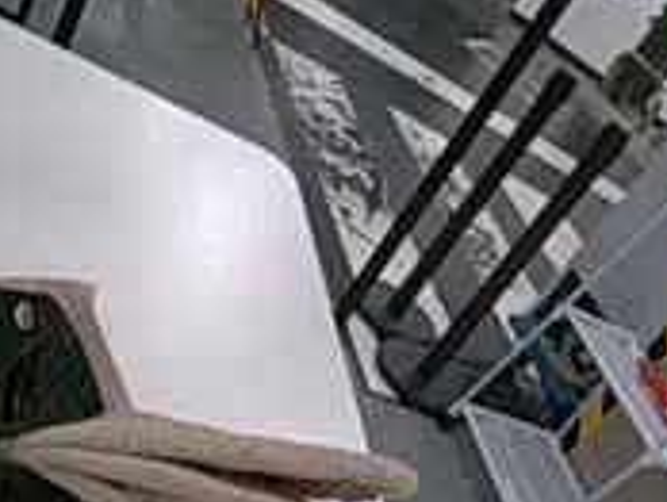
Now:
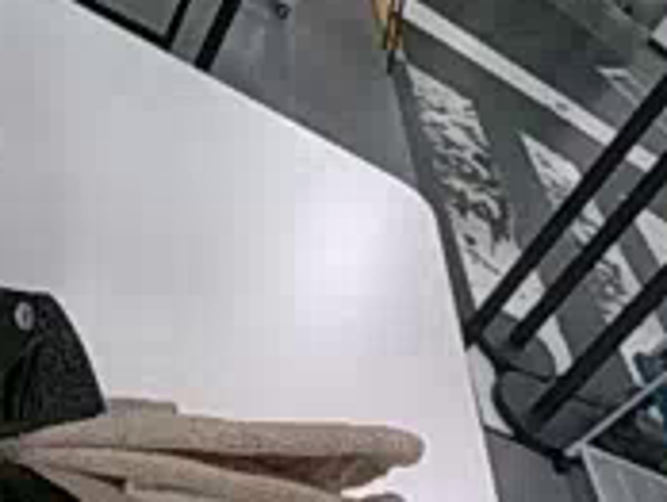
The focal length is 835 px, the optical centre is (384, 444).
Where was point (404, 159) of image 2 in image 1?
[275, 134]
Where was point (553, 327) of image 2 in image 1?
[430, 293]
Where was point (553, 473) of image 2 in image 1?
[439, 432]
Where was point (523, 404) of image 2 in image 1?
[405, 368]
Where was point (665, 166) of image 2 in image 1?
[524, 132]
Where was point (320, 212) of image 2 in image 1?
[187, 180]
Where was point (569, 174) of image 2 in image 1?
[438, 144]
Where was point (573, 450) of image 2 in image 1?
[455, 409]
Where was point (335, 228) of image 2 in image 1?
[202, 193]
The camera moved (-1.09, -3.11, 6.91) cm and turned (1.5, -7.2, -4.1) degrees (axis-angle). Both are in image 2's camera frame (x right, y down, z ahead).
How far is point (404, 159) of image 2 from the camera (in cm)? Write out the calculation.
In image 1: (275, 134)
Lens distortion: small
Without the rotation = (275, 134) rotated by (-1.5, 7.2, 4.1) degrees = (402, 157)
Parallax in x = 402 - 404 = -2 px, too small to triangulate
Estimated depth ≈ 328.7 cm
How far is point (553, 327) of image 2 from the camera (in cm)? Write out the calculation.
In image 1: (430, 293)
Lens distortion: small
Without the rotation = (430, 293) rotated by (-1.5, 7.2, 4.1) degrees = (546, 321)
Parallax in x = 546 - 553 = -7 px, too small to triangulate
Estimated depth ≈ 287.5 cm
